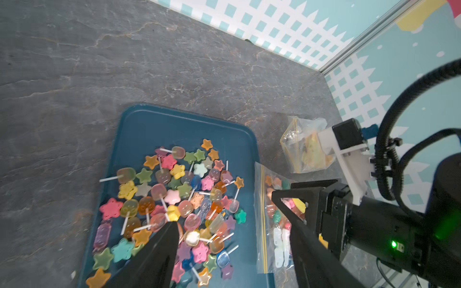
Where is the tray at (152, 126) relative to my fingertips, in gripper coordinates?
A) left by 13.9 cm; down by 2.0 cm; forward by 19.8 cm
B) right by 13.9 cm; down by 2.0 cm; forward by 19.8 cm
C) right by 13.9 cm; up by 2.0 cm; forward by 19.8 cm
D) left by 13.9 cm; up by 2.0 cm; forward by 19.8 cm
A) left by 13.9 cm; down by 2.0 cm; forward by 19.8 cm
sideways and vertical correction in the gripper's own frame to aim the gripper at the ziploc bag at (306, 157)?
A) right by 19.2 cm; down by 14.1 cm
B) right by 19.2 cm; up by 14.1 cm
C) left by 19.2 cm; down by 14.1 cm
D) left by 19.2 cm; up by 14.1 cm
A) right by 19.2 cm; down by 14.1 cm
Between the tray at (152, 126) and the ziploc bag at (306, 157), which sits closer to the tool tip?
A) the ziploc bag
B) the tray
B) the tray
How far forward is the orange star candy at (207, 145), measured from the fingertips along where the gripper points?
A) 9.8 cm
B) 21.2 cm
B) 21.2 cm
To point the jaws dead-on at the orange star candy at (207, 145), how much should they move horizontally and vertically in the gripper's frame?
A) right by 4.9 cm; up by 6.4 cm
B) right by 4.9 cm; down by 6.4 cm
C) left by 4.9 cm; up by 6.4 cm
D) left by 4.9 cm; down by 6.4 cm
D) left by 4.9 cm; down by 6.4 cm
